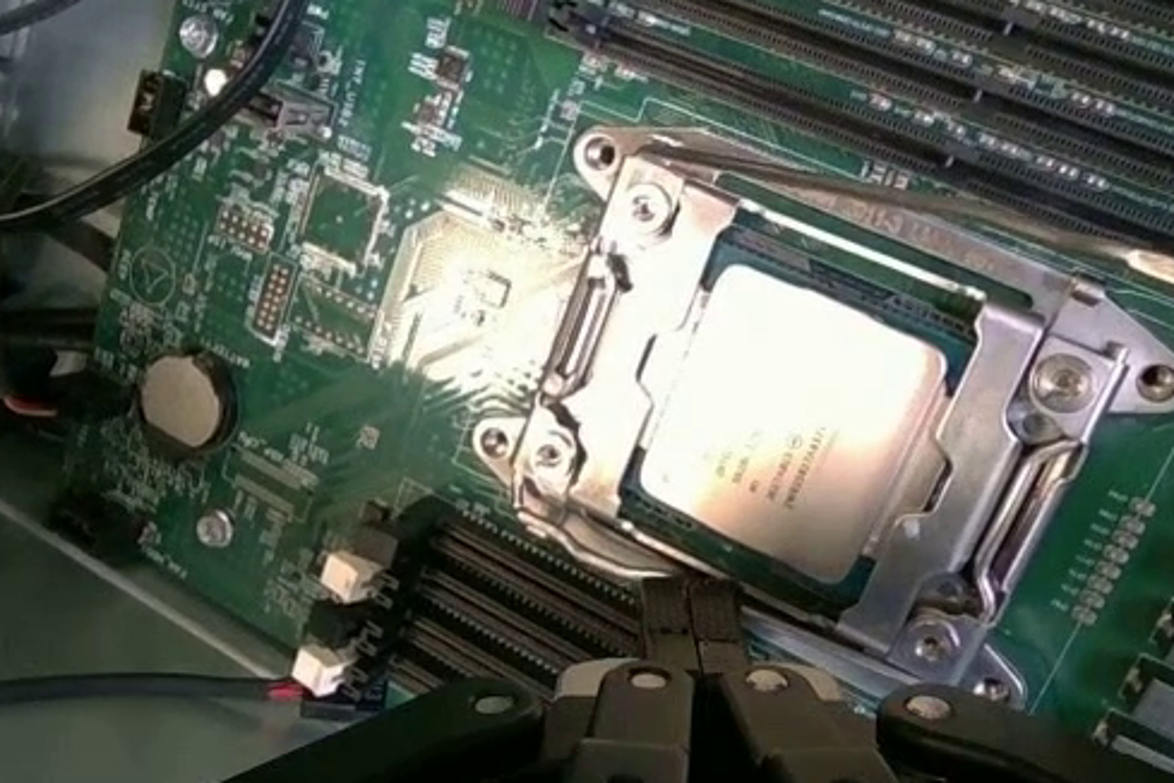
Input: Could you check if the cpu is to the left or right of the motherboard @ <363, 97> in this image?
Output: Right.
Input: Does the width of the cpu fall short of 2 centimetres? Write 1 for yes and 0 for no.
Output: 0
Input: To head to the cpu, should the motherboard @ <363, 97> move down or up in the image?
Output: Down.
